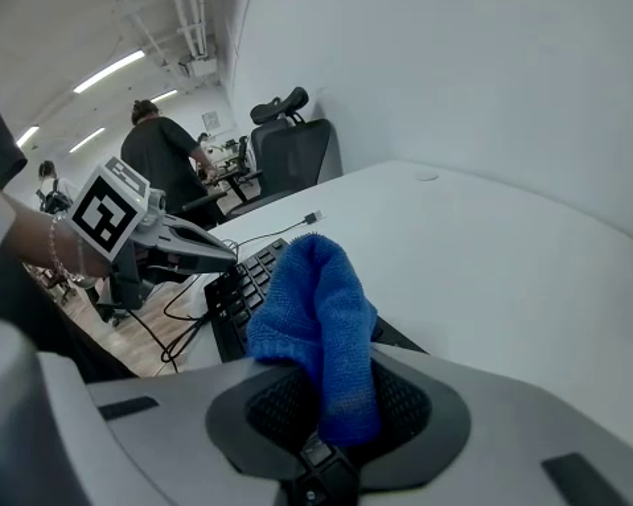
point <176, 270> camera range - 21.6 centimetres
point <391, 414> observed depth - 6.7 centimetres
farther target (point <286, 139>, point <472, 214>) - Point <286, 139>
depth of point <369, 198> - 38.2 centimetres
estimated depth of point <345, 235> - 29.7 centimetres
point <209, 315> z distance from camera - 21.8 centimetres
